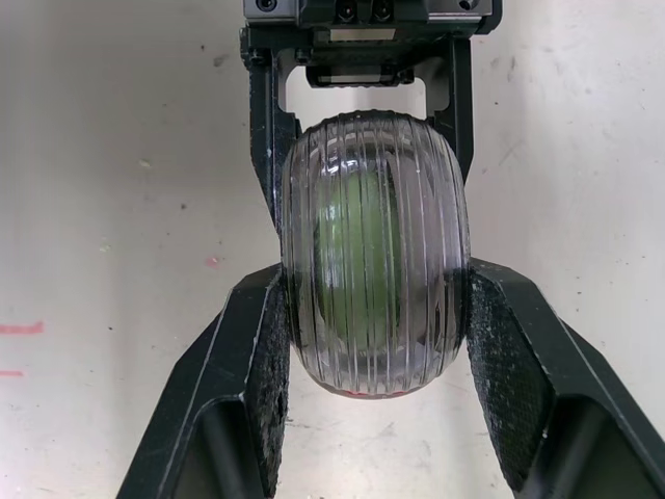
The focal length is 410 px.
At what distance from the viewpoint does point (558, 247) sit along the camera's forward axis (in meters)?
0.198

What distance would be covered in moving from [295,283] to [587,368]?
0.189 feet

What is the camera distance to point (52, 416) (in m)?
0.182

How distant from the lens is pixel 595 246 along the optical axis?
19.9 cm

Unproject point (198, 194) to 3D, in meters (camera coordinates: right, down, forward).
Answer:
(-0.063, -0.025, 0.189)

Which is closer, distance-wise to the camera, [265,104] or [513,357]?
[513,357]

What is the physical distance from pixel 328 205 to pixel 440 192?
0.025 metres

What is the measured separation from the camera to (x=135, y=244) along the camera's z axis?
0.187 meters

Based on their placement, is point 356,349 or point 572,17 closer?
point 356,349

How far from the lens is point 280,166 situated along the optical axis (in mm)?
117

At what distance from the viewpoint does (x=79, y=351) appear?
184mm

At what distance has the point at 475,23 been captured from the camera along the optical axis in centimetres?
11.1

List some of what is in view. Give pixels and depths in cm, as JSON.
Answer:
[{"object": "green soap", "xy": [357, 244], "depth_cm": 8.6}]

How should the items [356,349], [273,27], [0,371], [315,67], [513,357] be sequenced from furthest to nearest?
[0,371] → [315,67] → [273,27] → [356,349] → [513,357]

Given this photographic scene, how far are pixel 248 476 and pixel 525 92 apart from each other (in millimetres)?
211

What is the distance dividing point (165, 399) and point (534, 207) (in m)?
0.191

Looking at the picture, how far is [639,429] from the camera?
0.186 feet

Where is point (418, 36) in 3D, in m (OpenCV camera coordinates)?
(0.024, -0.061, 0.115)
